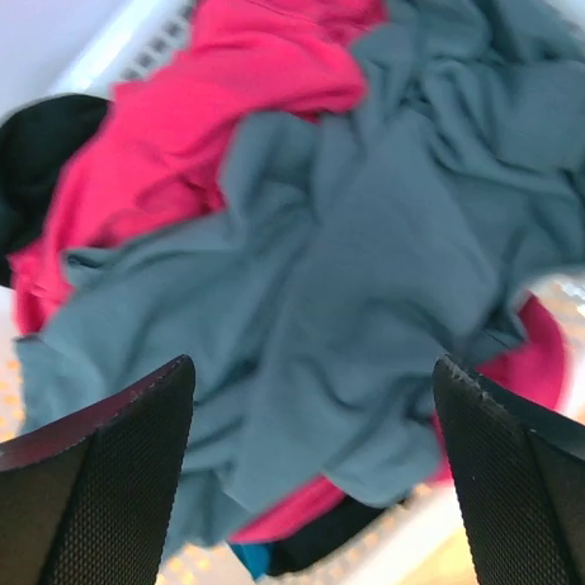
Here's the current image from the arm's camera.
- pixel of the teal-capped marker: no teal-capped marker in view
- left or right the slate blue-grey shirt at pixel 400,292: right
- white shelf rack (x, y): can't see any white shelf rack
